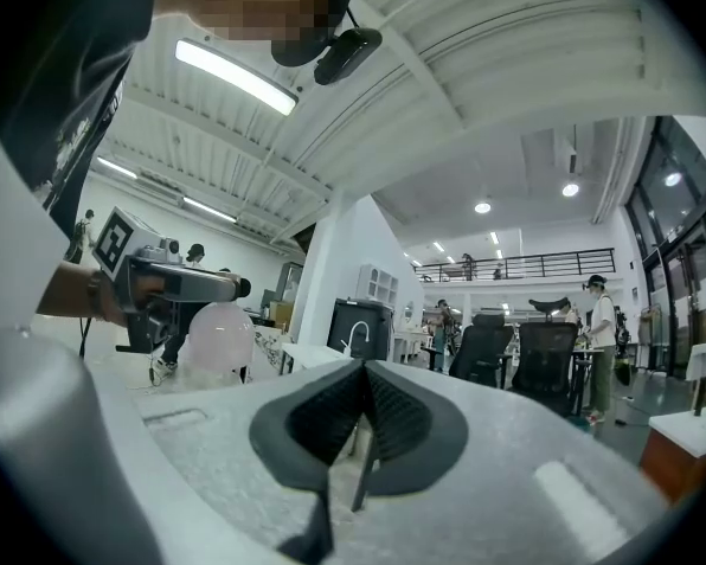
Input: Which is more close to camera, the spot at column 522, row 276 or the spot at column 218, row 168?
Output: Between the spot at column 522, row 276 and the spot at column 218, row 168, the one closer to the camera is the spot at column 218, row 168.
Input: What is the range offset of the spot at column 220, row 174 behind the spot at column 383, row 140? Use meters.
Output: With the spot at column 383, row 140 set to zero depth, the spot at column 220, row 174 sits at 0.90 m.
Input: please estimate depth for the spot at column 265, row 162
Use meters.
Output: Measured from the camera, the spot at column 265, row 162 is 1.83 m away.
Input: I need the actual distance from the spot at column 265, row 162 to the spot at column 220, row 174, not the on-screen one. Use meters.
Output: The actual distance between the spot at column 265, row 162 and the spot at column 220, row 174 is close to 1.46 m.
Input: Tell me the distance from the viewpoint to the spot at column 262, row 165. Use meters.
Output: From the viewpoint of this photo, the spot at column 262, row 165 is 1.87 m away.
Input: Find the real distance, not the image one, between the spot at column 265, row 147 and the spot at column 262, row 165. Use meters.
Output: The distance from the spot at column 265, row 147 to the spot at column 262, row 165 is 0.28 m.
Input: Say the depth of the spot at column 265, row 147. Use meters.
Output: The spot at column 265, row 147 has a depth from the camera of 1.86 m.
